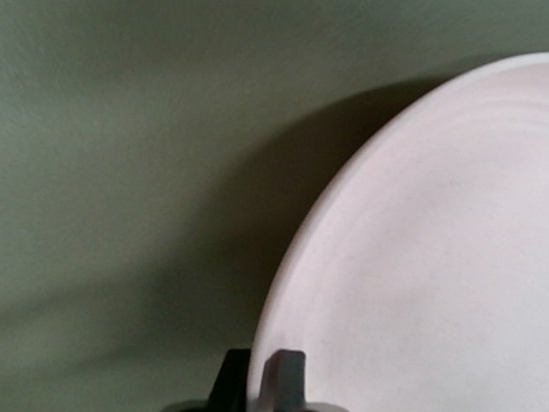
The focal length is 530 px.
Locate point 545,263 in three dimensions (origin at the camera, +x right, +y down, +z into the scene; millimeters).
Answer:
(103, 22, 196)

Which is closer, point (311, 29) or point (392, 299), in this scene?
point (311, 29)

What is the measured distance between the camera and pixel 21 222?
153 millimetres

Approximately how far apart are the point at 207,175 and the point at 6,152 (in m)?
0.055

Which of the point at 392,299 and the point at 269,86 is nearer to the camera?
the point at 269,86

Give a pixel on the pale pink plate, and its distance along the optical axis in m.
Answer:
[511, 279], 0.193 m

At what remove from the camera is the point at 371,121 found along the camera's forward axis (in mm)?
169

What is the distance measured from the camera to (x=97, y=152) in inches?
6.00

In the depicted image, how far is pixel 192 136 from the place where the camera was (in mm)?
157

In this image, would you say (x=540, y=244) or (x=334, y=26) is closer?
(x=334, y=26)

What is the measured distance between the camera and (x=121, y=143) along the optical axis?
0.502 ft

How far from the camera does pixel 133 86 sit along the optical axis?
0.149 metres

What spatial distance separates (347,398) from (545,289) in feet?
0.289

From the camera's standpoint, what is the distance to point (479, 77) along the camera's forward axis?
0.156 meters

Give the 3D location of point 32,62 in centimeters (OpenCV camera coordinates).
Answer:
(-6.4, -3.8, 14.2)

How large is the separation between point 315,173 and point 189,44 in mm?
55

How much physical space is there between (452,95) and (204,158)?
0.077 m

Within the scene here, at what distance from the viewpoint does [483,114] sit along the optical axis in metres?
0.166
